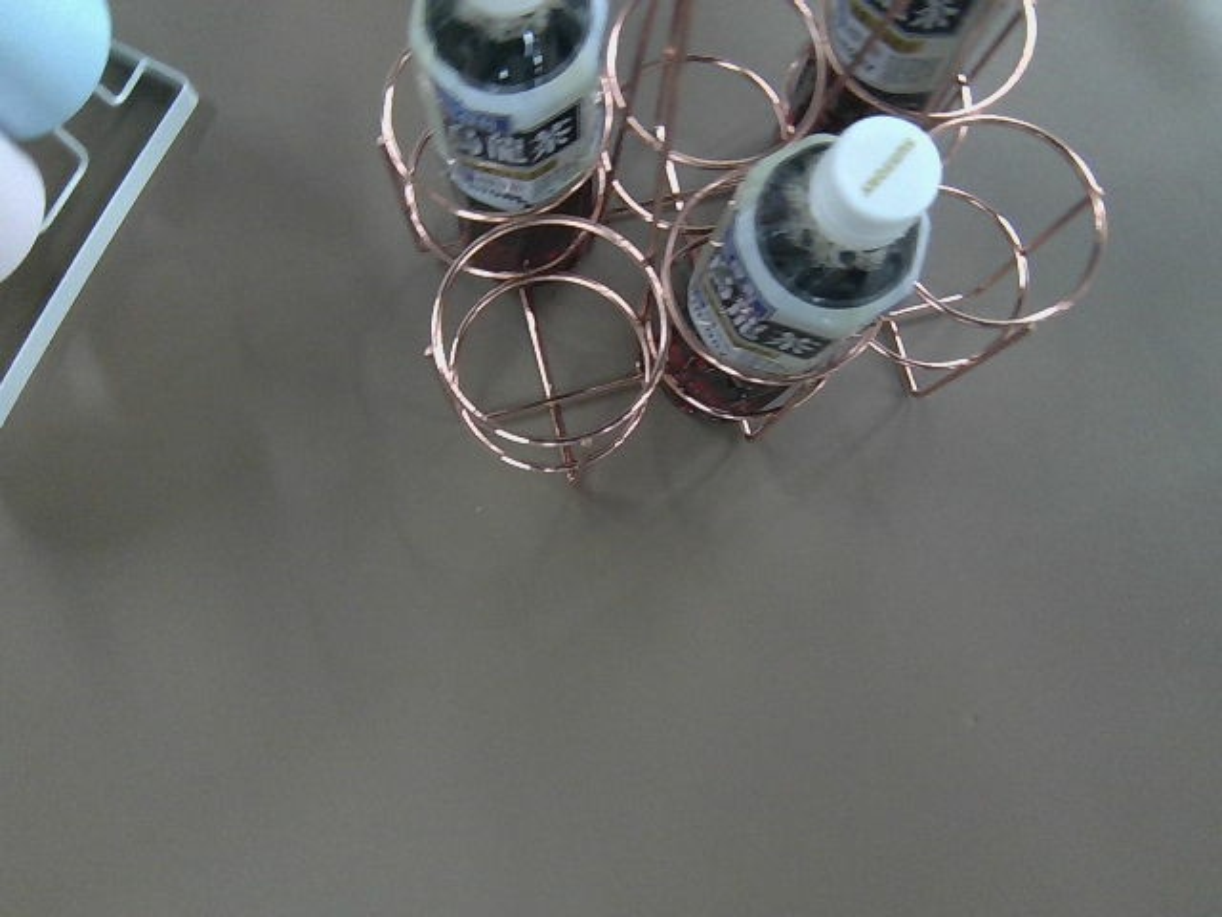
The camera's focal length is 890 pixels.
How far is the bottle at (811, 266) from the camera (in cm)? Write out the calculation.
Actual size ≈ 5.7 cm
Opposite edges: (723, 215), (886, 310)
Size in the image = √((886 - 723)² + (310 - 215)²) = 189 px
Distance = focal length · actual size / size in the image = 890 · 5.7 / 189 = 26.8 cm
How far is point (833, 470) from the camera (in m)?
0.436
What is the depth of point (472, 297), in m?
0.442
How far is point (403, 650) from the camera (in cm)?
41.2
